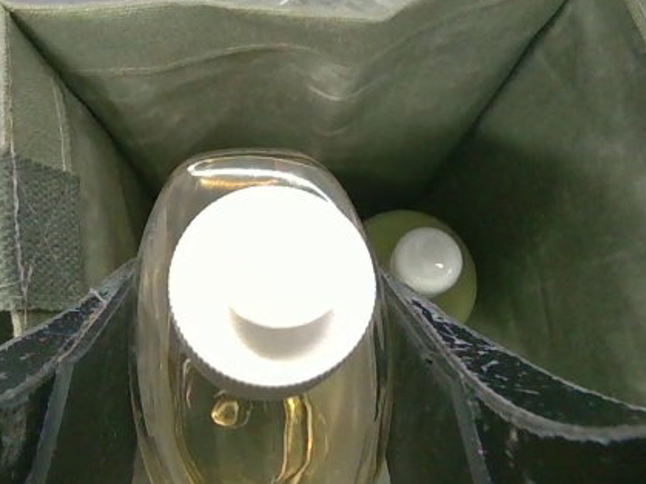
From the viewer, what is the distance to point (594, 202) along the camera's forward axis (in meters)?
0.24

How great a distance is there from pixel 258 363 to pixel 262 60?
11.6 centimetres

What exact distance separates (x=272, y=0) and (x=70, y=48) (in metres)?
0.35

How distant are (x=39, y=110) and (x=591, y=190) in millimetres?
200

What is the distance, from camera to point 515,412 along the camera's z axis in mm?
74

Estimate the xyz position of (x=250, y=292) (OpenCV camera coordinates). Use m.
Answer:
(-0.012, 0.008, 0.099)

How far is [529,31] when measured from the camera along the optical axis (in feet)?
0.72

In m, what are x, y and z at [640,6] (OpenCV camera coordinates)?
(0.097, -0.072, 0.189)

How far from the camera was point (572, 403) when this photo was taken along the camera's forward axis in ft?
0.26

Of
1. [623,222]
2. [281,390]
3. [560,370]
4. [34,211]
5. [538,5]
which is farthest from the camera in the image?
[560,370]

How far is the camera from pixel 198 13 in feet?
0.51

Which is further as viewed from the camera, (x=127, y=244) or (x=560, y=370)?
(x=560, y=370)

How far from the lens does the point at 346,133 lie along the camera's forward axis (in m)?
0.25

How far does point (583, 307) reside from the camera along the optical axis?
25.8 cm

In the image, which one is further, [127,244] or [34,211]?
[127,244]

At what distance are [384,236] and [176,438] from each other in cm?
20.6

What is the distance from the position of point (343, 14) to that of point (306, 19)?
0.033 ft

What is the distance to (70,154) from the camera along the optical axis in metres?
0.17

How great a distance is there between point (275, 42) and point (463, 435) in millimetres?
128

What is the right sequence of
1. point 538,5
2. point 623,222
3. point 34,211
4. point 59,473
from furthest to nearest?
point 623,222
point 538,5
point 34,211
point 59,473

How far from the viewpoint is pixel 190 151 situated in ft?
0.82

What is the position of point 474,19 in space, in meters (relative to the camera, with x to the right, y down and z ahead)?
(0.048, -0.071, 0.193)

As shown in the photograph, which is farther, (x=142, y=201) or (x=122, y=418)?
(x=142, y=201)
